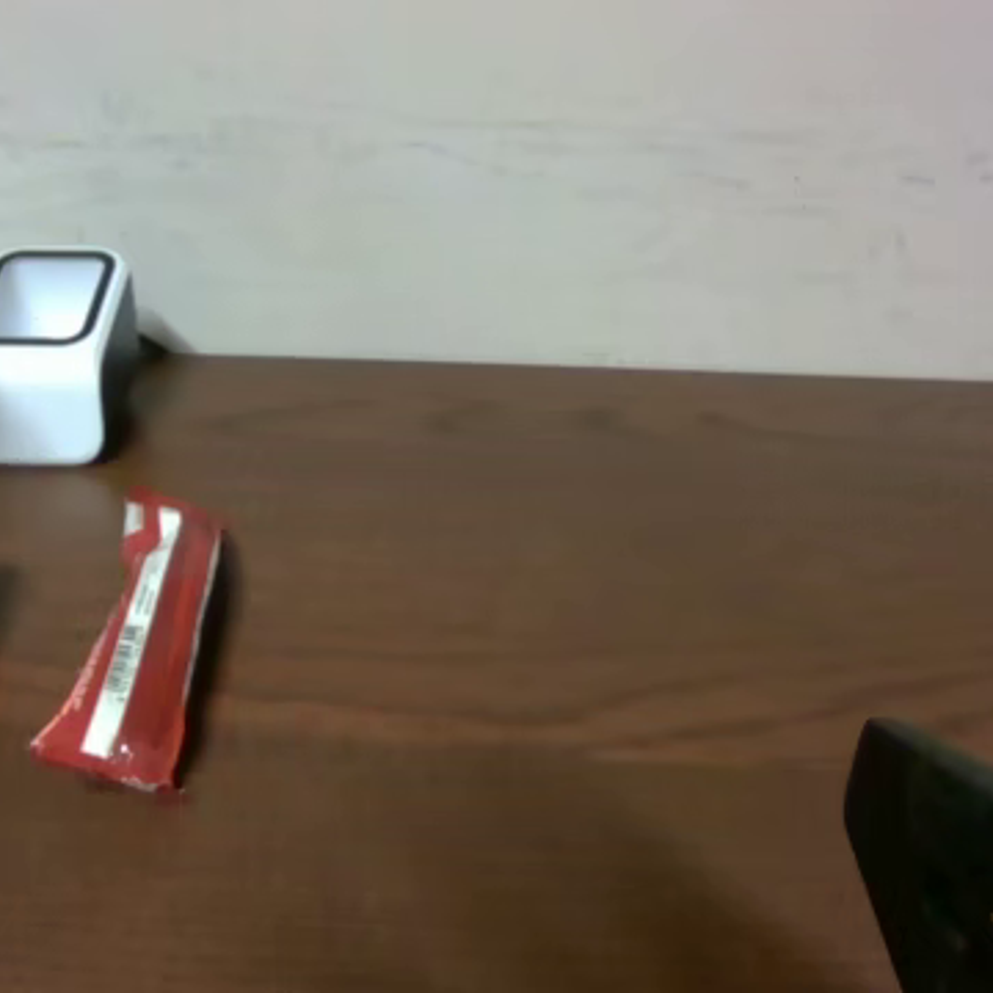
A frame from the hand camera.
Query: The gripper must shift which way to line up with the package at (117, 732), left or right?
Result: I'd say left.
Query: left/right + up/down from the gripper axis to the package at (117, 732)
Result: It's 0.085 metres left and 0.120 metres down in the gripper's frame.
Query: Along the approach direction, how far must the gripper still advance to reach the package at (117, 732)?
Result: Approx. 0.159 metres.
